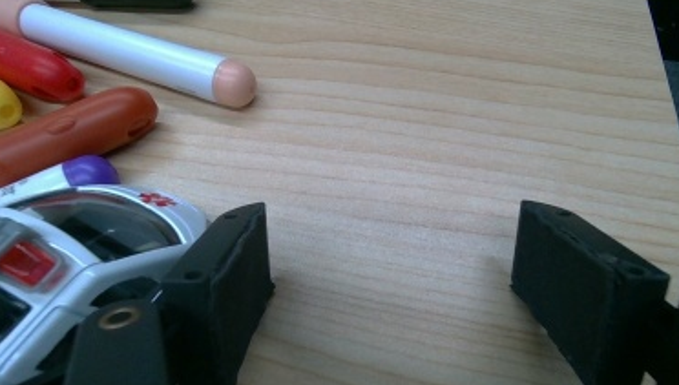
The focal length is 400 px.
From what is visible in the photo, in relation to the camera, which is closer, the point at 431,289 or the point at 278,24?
the point at 431,289

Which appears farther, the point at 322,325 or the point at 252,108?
the point at 252,108

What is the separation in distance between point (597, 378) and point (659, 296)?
17 millimetres

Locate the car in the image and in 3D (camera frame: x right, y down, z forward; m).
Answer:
(72,234), at (-0.061, 0.010, 0.093)

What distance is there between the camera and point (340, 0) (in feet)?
0.56

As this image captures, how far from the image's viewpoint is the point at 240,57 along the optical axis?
155 mm

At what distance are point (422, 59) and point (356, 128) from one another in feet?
0.14

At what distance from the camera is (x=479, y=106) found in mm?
139

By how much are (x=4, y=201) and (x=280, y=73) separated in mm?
91

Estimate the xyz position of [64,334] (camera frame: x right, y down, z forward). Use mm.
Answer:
(-46, 24, 67)

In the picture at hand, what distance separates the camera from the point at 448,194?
121mm

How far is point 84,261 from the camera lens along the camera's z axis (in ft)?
0.26

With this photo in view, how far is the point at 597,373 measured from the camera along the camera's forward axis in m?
0.06

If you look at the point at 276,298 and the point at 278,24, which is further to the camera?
the point at 278,24

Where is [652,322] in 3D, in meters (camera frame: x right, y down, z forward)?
(0.050, 0.021, 0.061)

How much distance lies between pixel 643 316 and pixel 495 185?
65mm

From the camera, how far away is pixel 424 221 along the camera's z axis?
0.12 meters

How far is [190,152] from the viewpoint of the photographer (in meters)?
0.13
